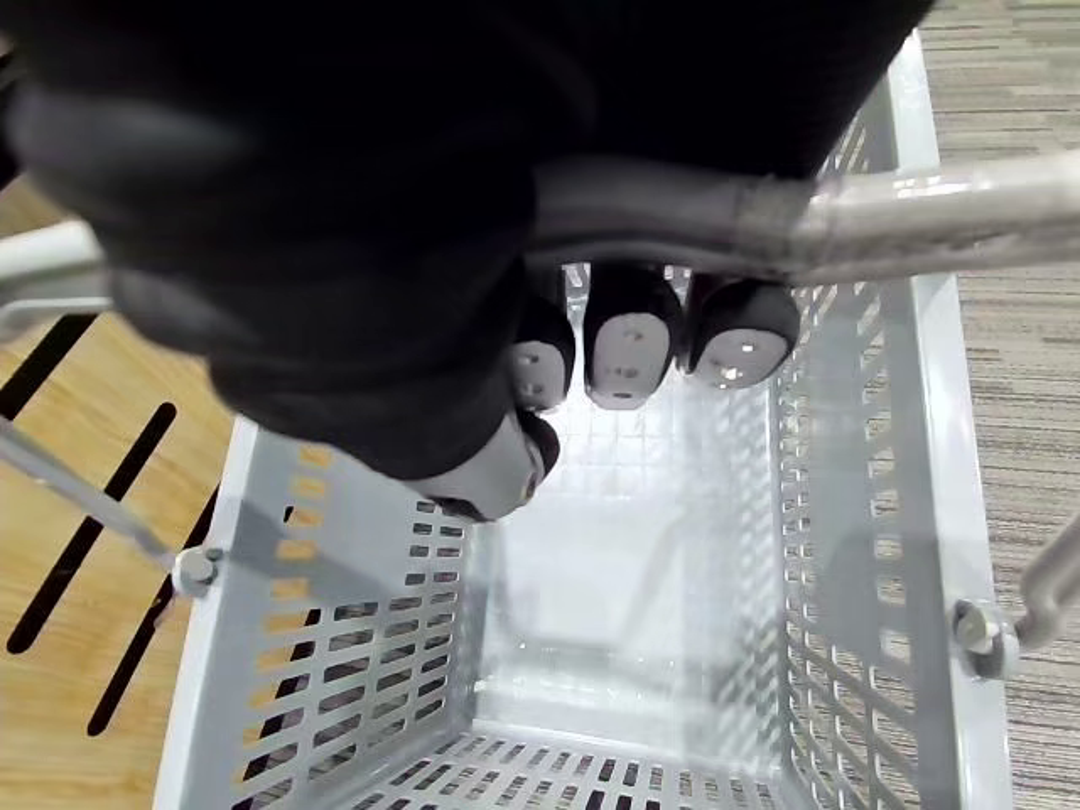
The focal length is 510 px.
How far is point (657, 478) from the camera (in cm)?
39.0
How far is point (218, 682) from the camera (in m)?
0.210
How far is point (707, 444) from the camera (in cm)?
38.6
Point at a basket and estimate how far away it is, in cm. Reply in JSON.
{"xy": [706, 625], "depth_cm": 35.0}
